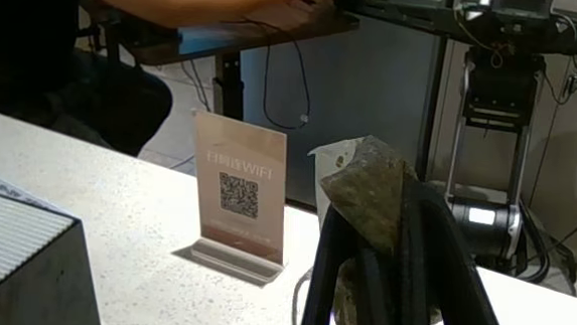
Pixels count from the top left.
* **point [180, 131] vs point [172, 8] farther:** Point [180, 131]
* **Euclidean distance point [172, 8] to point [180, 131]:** 1.23 m
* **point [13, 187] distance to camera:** 0.80 m
